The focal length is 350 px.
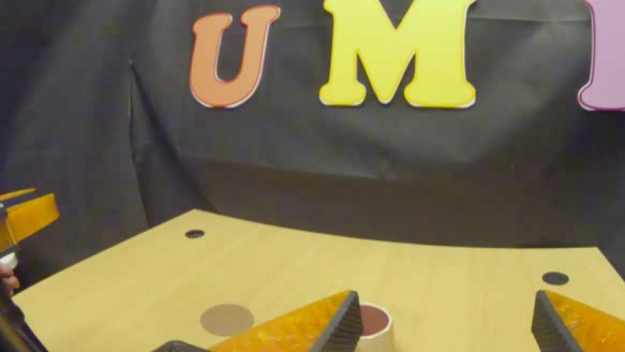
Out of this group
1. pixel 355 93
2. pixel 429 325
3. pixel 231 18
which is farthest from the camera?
pixel 231 18

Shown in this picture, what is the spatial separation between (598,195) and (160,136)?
4.922 ft

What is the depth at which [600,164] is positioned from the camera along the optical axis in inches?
24.18

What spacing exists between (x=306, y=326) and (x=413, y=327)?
51.6 cm

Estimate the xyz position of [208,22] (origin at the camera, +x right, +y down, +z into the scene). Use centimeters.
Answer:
(-44.3, -60.5, 113.5)

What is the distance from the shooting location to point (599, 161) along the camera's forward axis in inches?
24.17

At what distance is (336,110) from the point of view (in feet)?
3.057

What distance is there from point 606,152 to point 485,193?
13.33 inches

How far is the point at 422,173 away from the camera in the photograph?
0.842m

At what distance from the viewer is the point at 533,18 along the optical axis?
0.615 meters

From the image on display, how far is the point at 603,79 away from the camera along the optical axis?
545 millimetres

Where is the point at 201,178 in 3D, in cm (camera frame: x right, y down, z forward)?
(-42.5, 1.9, 124.3)

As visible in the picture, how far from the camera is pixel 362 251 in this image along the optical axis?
89.3 centimetres

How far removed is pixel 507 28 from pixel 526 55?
9.2 cm

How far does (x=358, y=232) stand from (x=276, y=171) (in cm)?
32.4

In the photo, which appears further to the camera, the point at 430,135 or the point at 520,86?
the point at 430,135

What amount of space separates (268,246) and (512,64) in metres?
0.837

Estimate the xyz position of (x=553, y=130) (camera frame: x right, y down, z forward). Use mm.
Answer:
(557, -118, 651)

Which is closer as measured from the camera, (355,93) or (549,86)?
(549,86)

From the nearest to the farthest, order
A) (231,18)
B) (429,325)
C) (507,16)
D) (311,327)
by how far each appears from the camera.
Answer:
1. (311,327)
2. (429,325)
3. (507,16)
4. (231,18)

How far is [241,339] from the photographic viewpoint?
0.113 metres

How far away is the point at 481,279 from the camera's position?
673 millimetres
